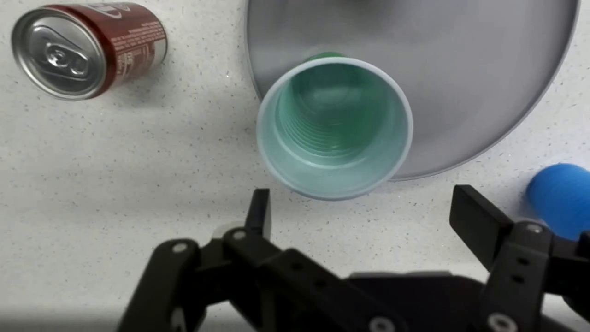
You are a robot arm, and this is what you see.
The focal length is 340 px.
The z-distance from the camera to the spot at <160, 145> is 33.8 cm.
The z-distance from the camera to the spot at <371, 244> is 38.9 cm.
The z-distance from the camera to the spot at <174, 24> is 28.8 cm.
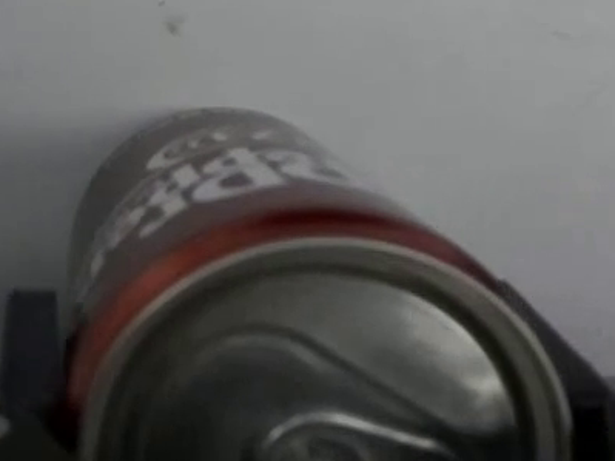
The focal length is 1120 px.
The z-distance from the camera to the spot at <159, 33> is 21.6 cm.
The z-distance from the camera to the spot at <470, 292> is 13.4 cm.
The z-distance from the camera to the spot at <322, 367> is 13.3 cm.
